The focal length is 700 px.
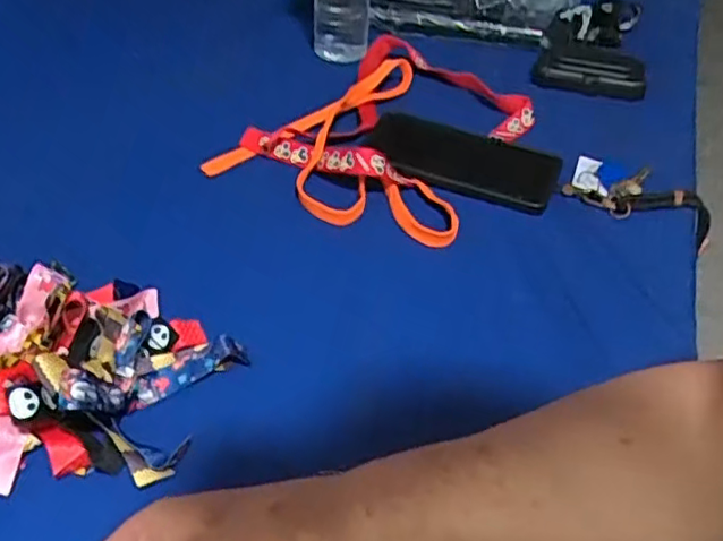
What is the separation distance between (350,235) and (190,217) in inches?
6.05

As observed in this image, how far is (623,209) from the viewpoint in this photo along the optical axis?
1.883 ft

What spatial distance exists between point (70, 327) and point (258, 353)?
21.1cm

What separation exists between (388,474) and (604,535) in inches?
4.23

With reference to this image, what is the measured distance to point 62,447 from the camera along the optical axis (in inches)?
15.22

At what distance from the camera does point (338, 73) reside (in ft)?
2.47

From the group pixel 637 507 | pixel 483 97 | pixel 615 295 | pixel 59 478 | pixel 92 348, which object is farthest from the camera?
pixel 483 97

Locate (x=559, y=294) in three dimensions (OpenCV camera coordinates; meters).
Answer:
(0.144, 0.018, 0.511)

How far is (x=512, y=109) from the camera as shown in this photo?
67.8 cm

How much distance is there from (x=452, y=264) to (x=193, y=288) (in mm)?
244

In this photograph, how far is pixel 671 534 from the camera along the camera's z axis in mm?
327

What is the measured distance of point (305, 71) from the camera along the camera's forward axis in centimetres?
75.0

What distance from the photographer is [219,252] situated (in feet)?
2.06

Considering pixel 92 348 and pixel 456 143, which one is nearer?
pixel 92 348

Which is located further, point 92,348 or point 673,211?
point 673,211

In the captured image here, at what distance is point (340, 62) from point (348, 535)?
0.57m

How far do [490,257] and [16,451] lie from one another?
0.34 metres

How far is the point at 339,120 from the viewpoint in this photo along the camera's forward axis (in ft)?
2.10

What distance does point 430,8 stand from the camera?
77.3 centimetres

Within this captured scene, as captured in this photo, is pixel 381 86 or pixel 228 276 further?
pixel 381 86

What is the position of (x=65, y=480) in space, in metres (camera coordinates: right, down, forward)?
(-0.161, 0.114, 0.383)

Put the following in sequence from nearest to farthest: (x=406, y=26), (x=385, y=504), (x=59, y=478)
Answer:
(x=385, y=504) → (x=59, y=478) → (x=406, y=26)

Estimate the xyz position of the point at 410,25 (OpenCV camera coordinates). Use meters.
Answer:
(0.054, -0.271, 0.776)
